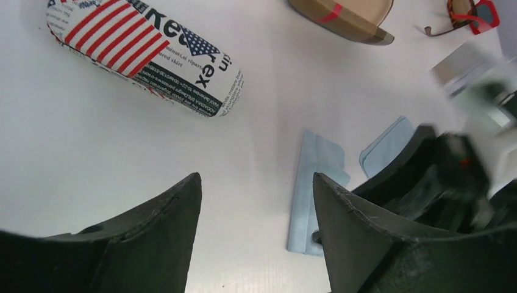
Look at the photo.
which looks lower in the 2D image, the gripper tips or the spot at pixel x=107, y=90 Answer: the gripper tips
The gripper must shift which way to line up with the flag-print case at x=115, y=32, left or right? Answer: left
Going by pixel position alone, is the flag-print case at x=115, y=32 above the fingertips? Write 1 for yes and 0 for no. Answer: 1
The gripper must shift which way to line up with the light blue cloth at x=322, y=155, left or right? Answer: right
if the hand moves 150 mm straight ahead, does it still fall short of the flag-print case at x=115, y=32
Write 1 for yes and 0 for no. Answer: 0
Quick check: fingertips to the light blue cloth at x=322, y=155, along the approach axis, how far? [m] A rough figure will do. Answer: 0.11 m
